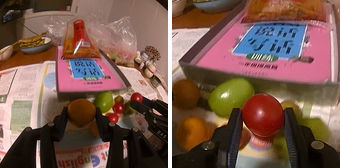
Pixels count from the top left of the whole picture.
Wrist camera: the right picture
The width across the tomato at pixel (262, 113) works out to 2.9 cm.
